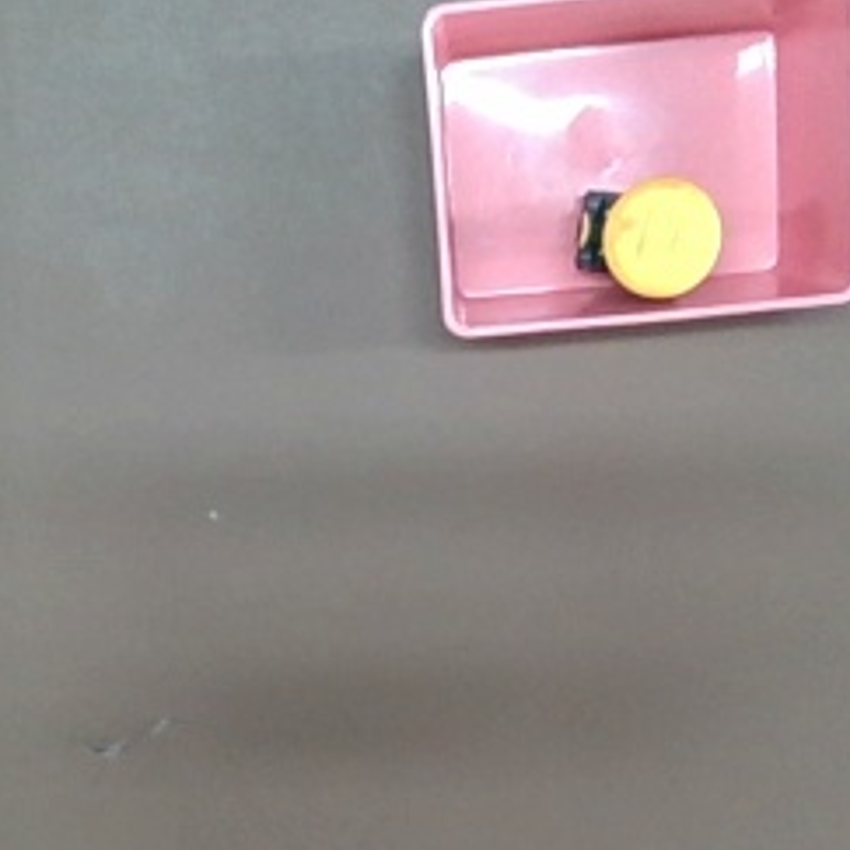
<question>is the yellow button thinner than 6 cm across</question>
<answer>Yes.</answer>
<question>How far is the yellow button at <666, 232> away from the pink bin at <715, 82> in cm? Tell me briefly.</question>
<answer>Around 10 cm.</answer>
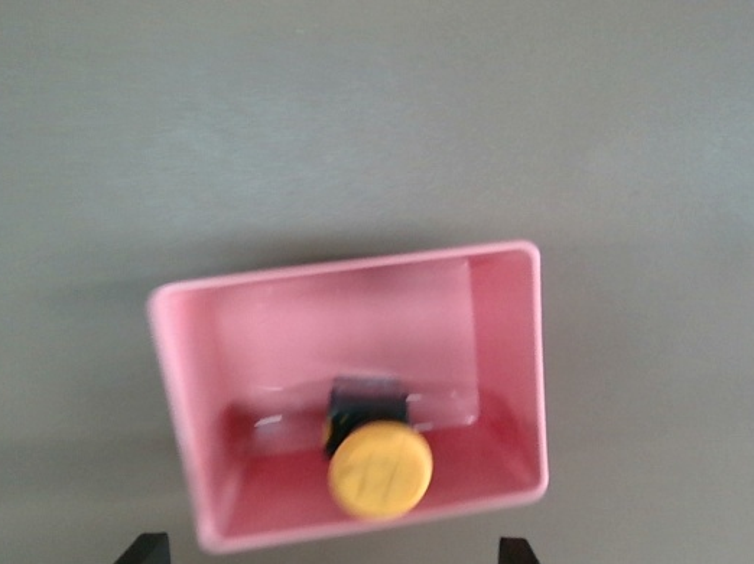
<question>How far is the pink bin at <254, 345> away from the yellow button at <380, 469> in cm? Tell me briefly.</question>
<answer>Around 10 cm.</answer>
